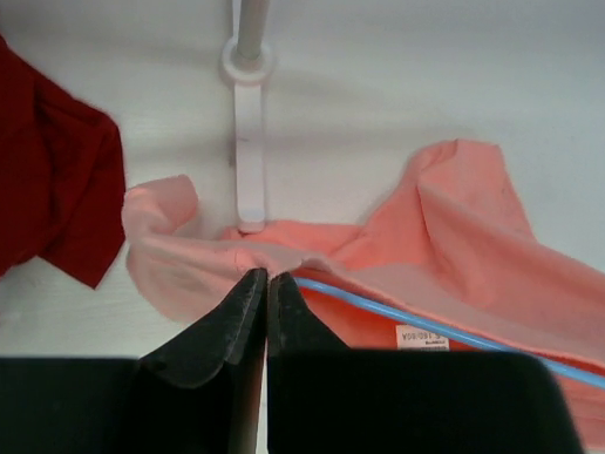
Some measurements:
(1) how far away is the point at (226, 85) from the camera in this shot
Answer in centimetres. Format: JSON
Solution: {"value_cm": 51.1}
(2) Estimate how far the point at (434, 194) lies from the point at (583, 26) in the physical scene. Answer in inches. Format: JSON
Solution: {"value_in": 13.4}
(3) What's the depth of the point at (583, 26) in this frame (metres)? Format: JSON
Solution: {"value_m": 0.628}
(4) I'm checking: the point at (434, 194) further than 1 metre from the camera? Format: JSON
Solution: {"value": false}
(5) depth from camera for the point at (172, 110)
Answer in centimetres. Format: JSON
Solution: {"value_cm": 49.6}
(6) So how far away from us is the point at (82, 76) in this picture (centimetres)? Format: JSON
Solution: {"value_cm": 47.7}
